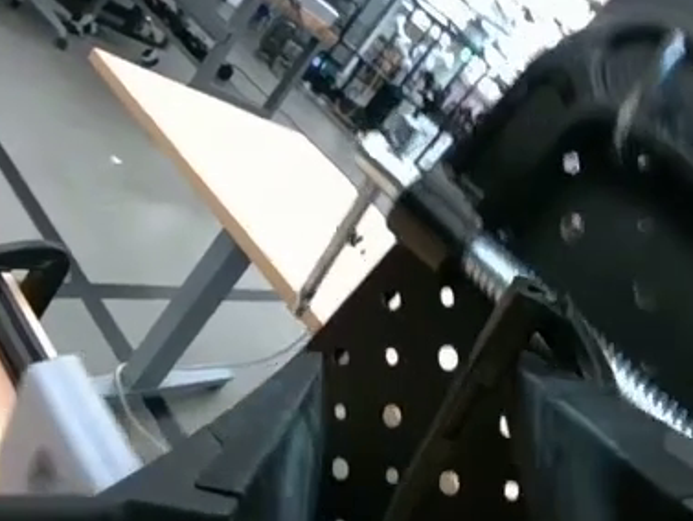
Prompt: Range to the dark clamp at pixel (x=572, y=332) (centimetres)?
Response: Roughly 13.6 cm.

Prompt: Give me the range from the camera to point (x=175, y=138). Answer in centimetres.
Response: Roughly 104.2 cm from the viewpoint.

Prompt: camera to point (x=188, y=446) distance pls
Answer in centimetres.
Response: Approximately 6.7 cm.

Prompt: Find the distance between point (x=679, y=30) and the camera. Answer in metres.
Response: I'd say 0.128 m.

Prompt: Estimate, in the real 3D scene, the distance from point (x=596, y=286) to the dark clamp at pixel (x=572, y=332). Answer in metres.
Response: Straight line: 0.023 m.

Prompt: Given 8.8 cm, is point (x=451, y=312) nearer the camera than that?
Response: no

